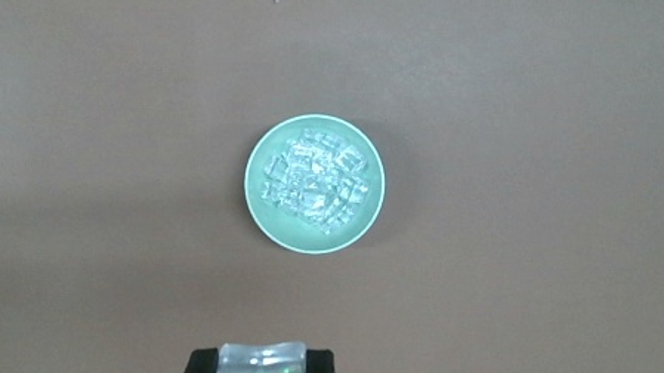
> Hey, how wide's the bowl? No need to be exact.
Looks like 14 centimetres.
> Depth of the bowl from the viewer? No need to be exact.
Roughly 58 centimetres from the viewpoint.
